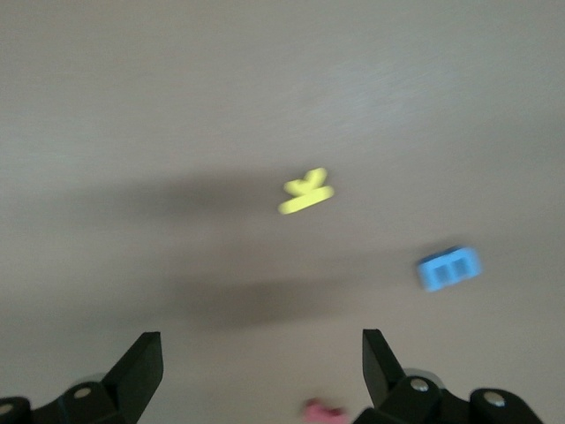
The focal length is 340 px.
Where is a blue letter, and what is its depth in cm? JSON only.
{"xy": [448, 268], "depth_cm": 24.4}
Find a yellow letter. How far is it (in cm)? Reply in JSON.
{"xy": [305, 193], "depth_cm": 23.5}
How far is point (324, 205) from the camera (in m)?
0.244
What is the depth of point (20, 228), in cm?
25.1
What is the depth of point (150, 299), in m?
0.260
